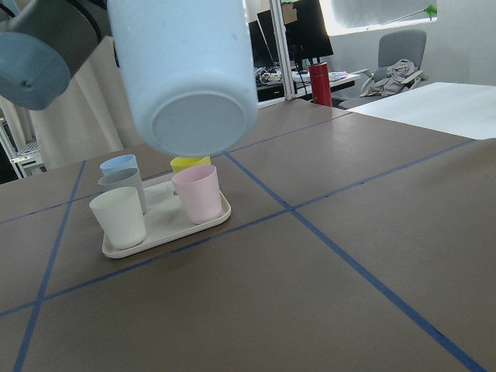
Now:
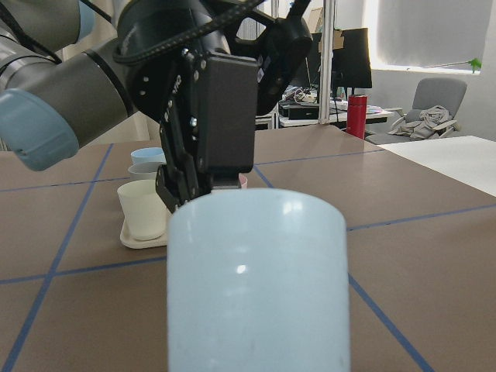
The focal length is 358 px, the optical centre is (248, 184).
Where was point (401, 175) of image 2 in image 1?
[370, 134]
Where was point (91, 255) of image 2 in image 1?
[77, 273]
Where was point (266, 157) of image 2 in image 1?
[239, 143]
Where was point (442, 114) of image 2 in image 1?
[407, 67]
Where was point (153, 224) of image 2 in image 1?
[132, 230]
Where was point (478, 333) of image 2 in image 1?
[456, 268]
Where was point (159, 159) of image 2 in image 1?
[129, 165]
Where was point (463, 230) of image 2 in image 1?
[433, 174]
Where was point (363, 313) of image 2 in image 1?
[345, 273]
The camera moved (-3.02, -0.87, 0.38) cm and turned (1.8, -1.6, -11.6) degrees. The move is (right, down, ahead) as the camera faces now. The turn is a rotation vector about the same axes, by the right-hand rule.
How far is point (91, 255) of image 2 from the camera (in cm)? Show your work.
Same point in image 1: (77, 273)
Lens distortion: small
Without the rotation = (77, 273) rotated by (-1.8, 1.6, 11.6) degrees = (73, 249)
Disparity in x = 73 - 91 = -18 px
Pixels from centre = 73 - 248 = -175 px
Depth = (focal length · move right - pixels from centre · move ahead) / disparity = (358 · (-3.02) - (-175) · 0.38) / (-18) = (-1081.16 - (-66.5)) / (-18) = -1014.66 / (-18) = 56.4 cm
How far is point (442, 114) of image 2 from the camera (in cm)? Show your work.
Same point in image 1: (407, 67)
Lens distortion: small
Without the rotation = (407, 67) rotated by (-1.8, 1.6, 11.6) degrees = (437, 113)
Disparity in x = 437 - 442 = -5 px, too small to triangulate
Depth by eye ≈ 261.1 cm
